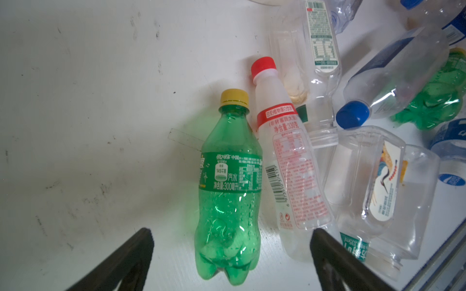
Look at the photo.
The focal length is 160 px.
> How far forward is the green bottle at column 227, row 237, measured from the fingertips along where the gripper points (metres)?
I'd say 0.023m.
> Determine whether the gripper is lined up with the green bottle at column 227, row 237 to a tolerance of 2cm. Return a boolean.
false
